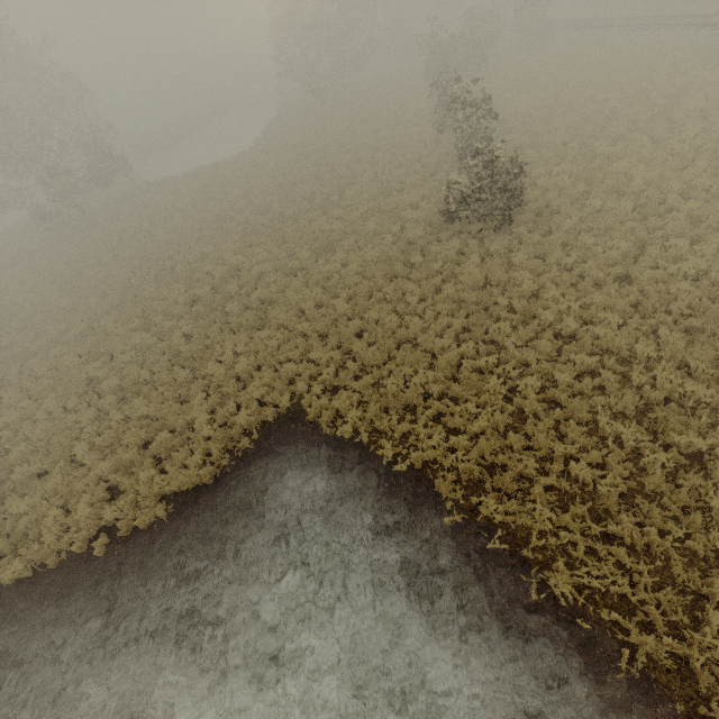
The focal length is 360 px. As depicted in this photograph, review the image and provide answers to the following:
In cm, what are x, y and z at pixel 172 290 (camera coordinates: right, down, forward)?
(-999, -369, 1920)

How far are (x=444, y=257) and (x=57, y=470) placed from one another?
15.4 m

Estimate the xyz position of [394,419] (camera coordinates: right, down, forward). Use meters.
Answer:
(0.95, 1.61, 9.65)

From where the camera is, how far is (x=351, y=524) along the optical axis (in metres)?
8.53

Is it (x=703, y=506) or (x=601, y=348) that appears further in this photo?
(x=601, y=348)

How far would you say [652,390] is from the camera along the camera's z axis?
8266 mm

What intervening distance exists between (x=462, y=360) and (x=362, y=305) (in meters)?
4.50

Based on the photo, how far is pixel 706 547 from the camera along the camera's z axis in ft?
20.8

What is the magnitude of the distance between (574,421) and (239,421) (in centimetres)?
908

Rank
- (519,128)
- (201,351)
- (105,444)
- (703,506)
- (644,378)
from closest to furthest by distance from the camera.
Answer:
(703,506) → (644,378) → (105,444) → (201,351) → (519,128)

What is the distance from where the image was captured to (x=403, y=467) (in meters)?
8.70

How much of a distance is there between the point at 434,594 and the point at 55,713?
8.43 m

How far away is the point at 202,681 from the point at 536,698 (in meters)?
6.30

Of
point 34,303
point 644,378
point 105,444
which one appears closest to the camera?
point 644,378

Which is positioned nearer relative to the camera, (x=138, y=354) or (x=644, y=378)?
(x=644, y=378)

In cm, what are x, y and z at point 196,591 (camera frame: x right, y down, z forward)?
(-385, 547, 848)

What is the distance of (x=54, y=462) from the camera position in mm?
12172

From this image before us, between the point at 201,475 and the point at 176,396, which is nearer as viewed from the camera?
the point at 201,475

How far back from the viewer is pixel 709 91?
17.4m

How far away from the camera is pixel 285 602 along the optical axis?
783 cm
